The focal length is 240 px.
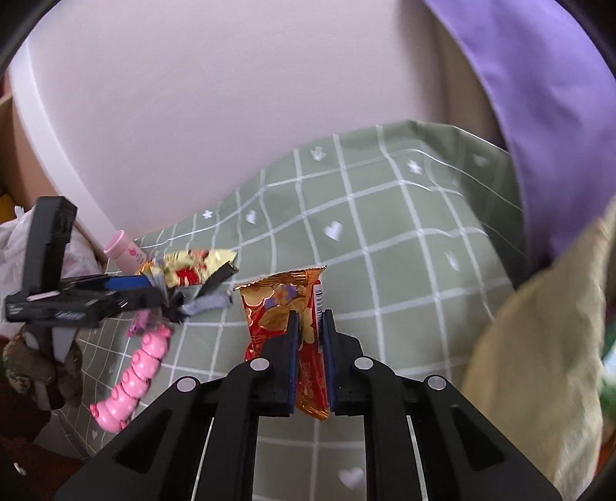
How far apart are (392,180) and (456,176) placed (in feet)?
0.247

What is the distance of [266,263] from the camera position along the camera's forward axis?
239 millimetres

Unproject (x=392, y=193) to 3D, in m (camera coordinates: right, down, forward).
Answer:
(0.074, -0.057, 0.192)

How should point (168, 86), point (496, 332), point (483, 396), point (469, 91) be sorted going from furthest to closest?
point (168, 86)
point (469, 91)
point (496, 332)
point (483, 396)

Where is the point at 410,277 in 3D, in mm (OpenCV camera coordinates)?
(76, 13, 164)

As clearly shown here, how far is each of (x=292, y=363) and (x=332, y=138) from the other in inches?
9.23

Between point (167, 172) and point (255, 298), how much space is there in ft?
0.939

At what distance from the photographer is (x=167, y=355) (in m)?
0.203

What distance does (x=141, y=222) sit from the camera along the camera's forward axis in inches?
14.71

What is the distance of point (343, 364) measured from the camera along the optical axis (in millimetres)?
80

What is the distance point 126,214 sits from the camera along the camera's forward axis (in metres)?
0.359

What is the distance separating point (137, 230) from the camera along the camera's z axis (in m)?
0.389

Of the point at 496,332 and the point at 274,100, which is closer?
the point at 496,332

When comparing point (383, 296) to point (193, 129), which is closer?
point (383, 296)

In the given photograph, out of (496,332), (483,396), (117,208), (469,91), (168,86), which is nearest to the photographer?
(483,396)

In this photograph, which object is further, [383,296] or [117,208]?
[117,208]

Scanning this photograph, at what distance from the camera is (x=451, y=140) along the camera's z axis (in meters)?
0.180

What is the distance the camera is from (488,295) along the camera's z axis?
14.0 centimetres

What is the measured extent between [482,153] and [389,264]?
13.9 centimetres

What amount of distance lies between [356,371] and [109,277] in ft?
0.911

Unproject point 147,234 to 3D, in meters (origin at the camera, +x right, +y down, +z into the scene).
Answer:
(-0.307, -0.047, 0.382)

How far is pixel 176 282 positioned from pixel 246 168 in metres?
0.169

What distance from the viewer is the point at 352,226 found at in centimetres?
19.7
